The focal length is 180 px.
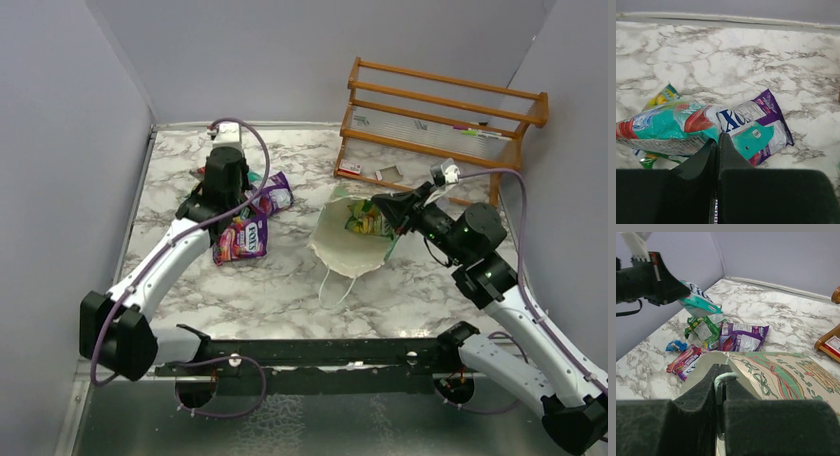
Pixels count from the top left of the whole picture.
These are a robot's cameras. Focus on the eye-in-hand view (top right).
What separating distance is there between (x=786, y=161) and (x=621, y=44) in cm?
48.6

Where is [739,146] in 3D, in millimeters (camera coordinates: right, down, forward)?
(10, 31, 165)

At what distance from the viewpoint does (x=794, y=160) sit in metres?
0.37

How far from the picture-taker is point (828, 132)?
0.39m

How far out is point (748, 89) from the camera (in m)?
0.42

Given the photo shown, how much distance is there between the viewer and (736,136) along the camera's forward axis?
0.17 metres

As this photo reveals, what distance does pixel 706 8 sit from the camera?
0.50 m

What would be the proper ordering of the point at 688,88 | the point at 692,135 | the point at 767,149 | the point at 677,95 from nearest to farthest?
the point at 692,135
the point at 767,149
the point at 677,95
the point at 688,88

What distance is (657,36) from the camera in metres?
0.47

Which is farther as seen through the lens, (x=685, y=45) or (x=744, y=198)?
(x=685, y=45)

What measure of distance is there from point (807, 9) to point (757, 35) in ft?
0.48

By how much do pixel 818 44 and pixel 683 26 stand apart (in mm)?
359

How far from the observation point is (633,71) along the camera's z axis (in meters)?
0.44

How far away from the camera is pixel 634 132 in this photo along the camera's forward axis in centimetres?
14.7

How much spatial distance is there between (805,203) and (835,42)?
0.56 metres

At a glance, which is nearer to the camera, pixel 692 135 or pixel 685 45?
pixel 692 135

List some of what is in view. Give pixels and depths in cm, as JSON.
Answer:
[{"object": "teal packet", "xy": [666, 129], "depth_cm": 14.4}]

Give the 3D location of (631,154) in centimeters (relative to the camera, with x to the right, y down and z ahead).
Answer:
(-19.6, 8.6, 36.7)
